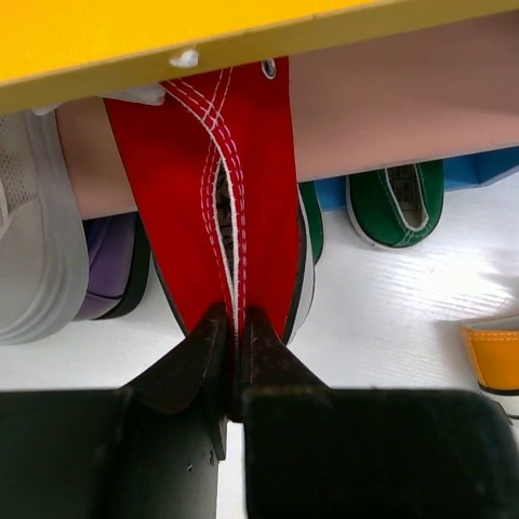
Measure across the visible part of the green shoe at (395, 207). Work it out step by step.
Real size ≈ 6.3 cm
Opposite edges: (349, 214), (442, 201)
Size in pixels = √((442 - 349)² + (214 - 201)²) = 94 px
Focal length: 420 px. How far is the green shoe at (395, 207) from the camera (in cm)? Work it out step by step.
Distance = focal length × real size / size in pixels = 420 × 6.3 / 94 = 28.1 cm
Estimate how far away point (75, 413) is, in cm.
3.3
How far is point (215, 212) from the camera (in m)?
0.137
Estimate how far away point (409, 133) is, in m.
0.204
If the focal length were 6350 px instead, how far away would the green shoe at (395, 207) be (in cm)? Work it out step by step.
Distance = focal length × real size / size in pixels = 6350 × 6.3 / 94 = 425.6 cm
